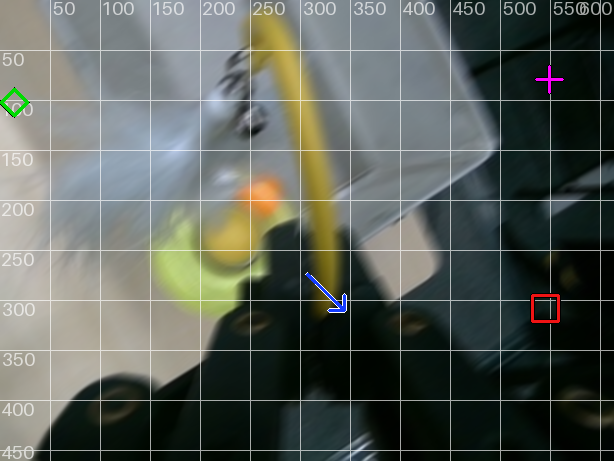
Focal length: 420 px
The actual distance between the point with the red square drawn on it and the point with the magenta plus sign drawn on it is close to 2.6 ft.
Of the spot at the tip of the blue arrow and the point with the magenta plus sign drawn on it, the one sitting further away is the point with the magenta plus sign drawn on it.
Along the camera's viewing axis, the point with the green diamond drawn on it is 1.4 ft out.
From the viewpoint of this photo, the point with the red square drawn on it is 4.8 ft away.
